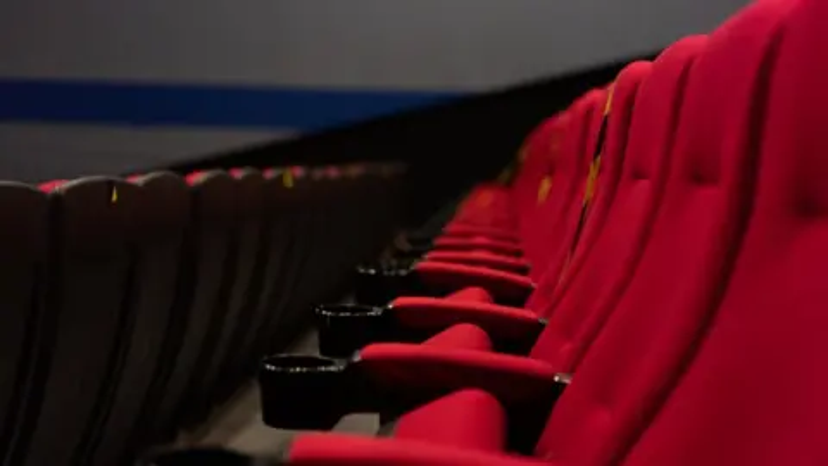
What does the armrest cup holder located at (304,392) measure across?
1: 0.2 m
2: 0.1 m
2
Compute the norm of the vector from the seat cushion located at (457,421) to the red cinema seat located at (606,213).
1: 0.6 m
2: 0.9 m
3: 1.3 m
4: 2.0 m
1
